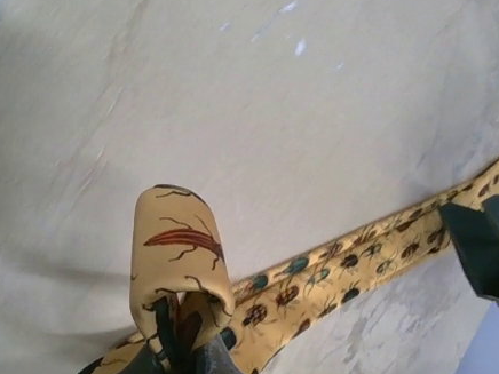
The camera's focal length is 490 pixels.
<question>What is the separation between the fingertips and the fabric at (262, 311)? Roughly is fine.</question>
<answer>6 inches</answer>
